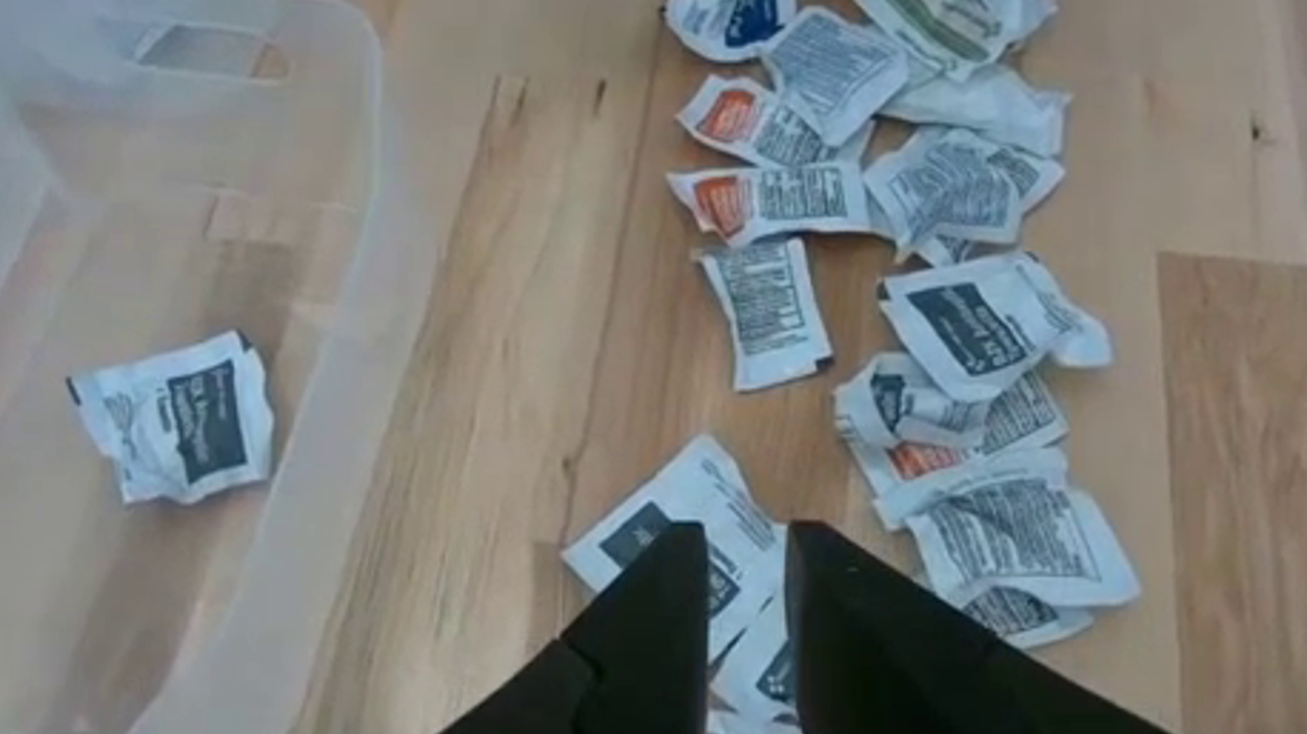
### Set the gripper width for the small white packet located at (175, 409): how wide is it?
About 4.9 centimetres.

